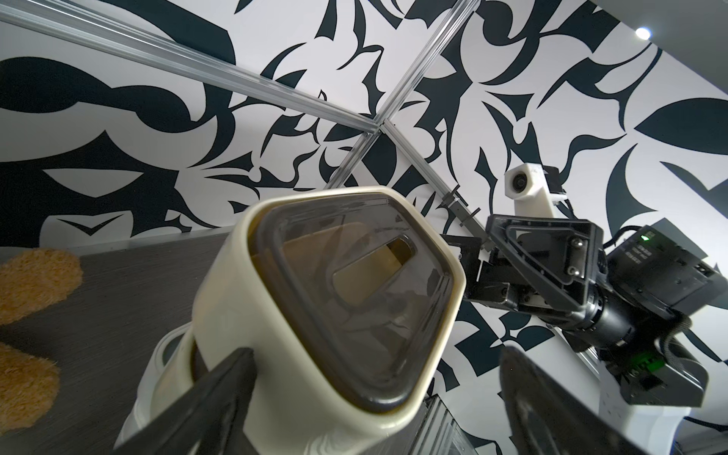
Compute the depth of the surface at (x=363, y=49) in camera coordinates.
About 23.5 inches.
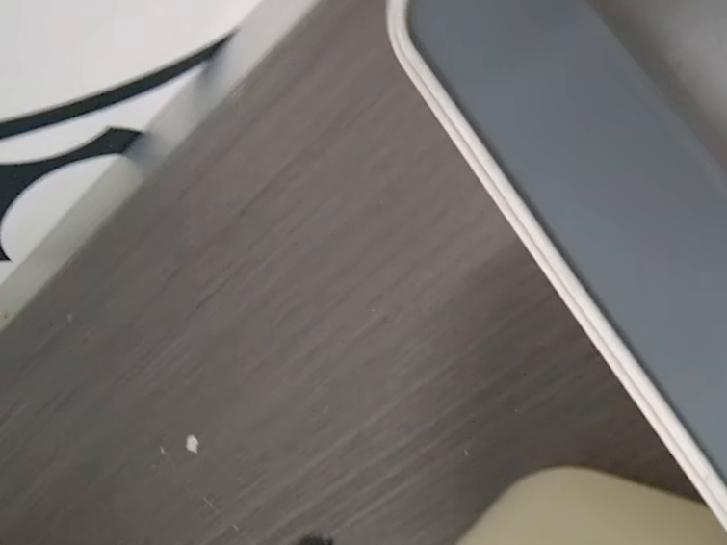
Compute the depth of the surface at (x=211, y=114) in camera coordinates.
About 12.9 inches.
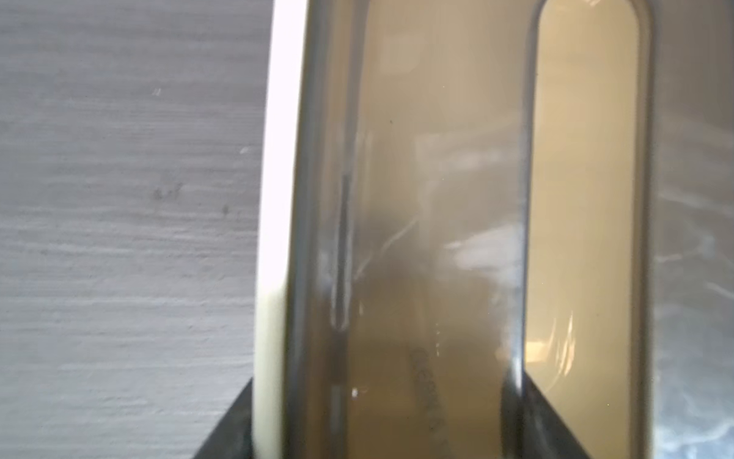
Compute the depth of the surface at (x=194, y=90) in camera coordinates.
About 10.0 inches.
